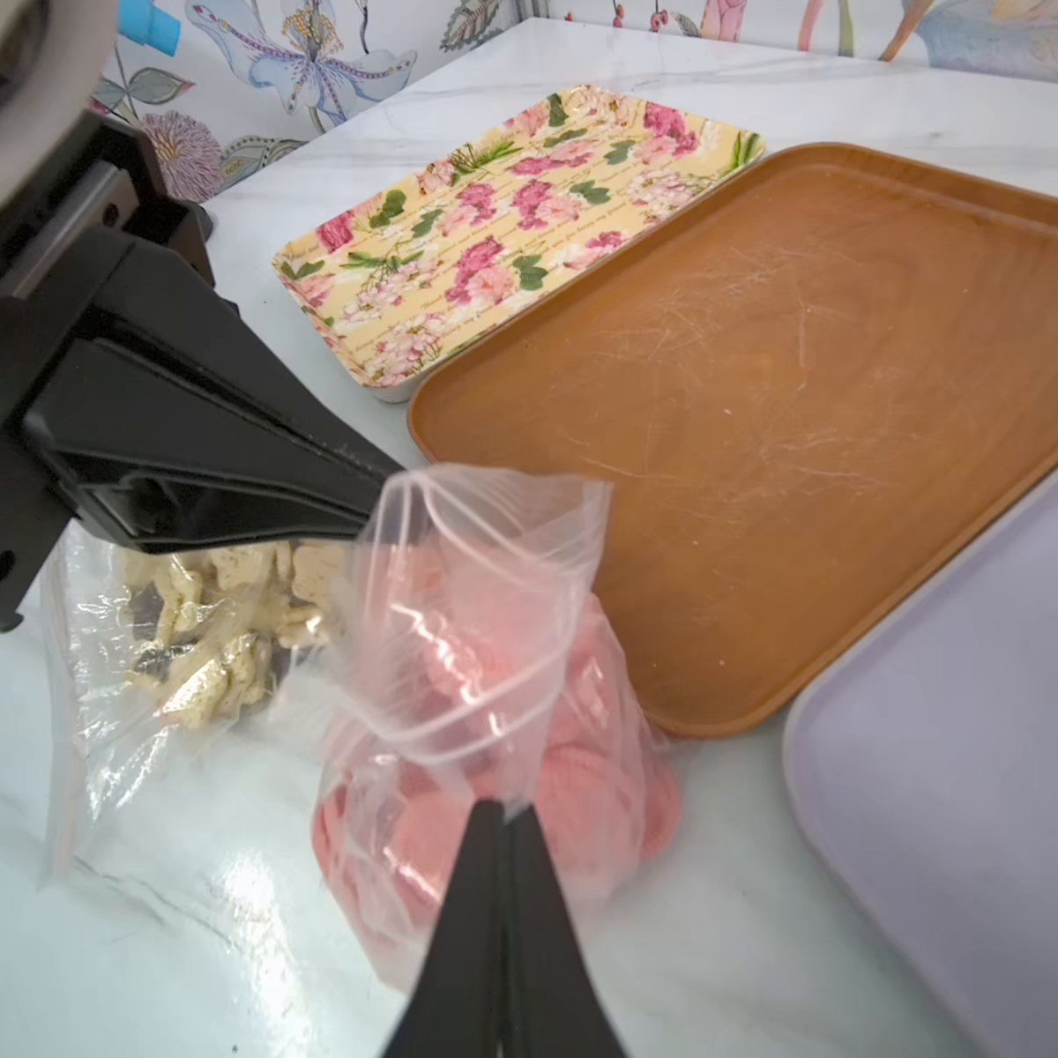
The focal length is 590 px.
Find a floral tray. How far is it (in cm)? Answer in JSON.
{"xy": [424, 266], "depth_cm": 40.7}
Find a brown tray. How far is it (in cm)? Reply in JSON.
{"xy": [847, 354], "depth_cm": 27.1}
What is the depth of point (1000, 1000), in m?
0.141
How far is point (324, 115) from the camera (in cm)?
66.5
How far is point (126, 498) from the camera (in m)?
0.127
